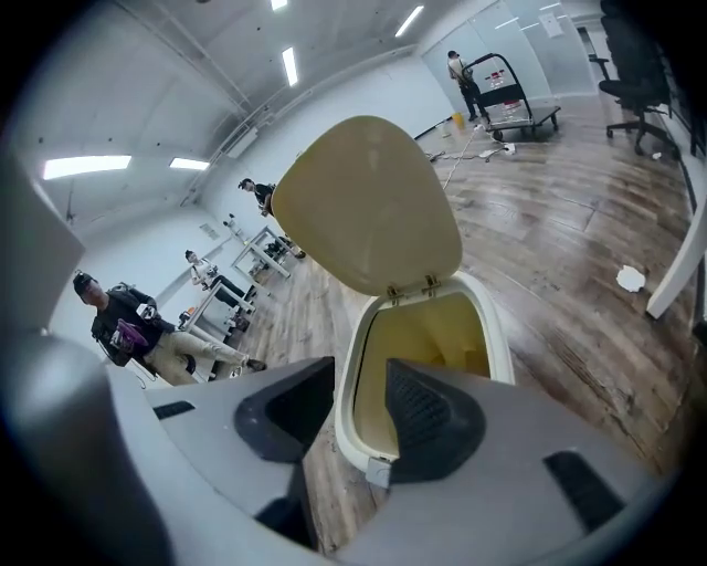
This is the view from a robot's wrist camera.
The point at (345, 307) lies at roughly 109.1 cm from the camera.
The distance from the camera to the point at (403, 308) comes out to 28.6 cm.
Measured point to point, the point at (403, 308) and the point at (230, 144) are 544.6 cm apart.
